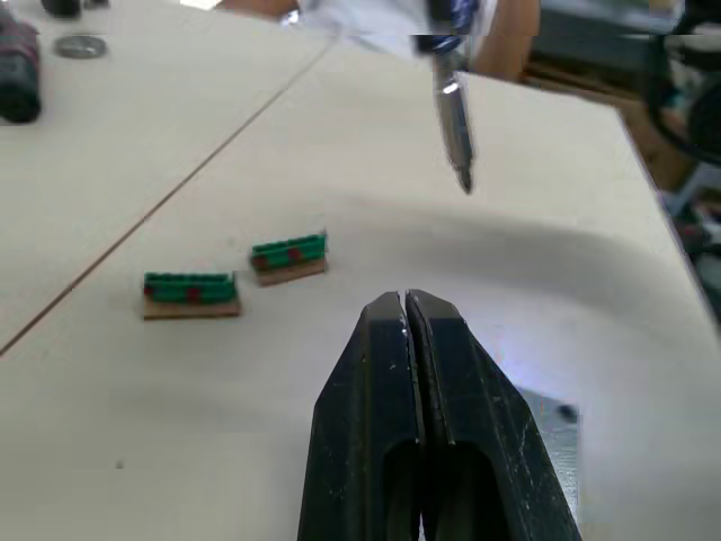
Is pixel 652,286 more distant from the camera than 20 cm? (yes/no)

yes

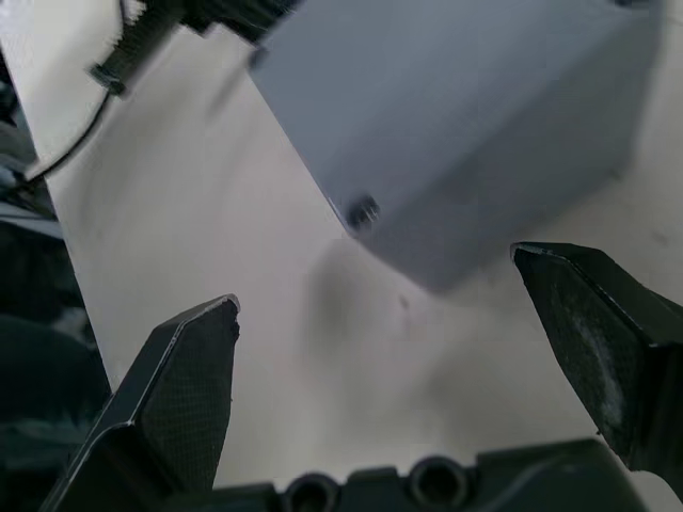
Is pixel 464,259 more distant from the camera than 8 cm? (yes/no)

yes

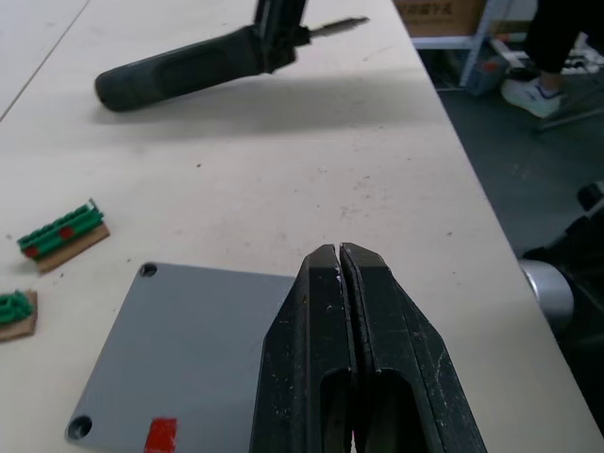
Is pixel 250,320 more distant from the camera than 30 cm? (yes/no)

no

